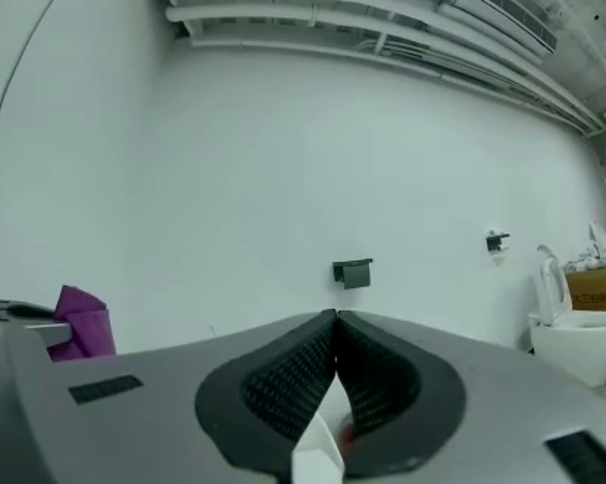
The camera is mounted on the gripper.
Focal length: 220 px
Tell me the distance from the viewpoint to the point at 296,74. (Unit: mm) roughly 1212 millimetres
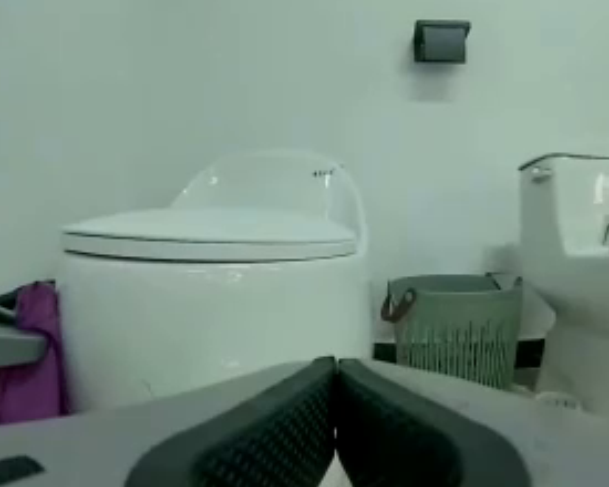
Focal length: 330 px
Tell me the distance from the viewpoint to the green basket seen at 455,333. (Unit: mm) roughly 709 millimetres
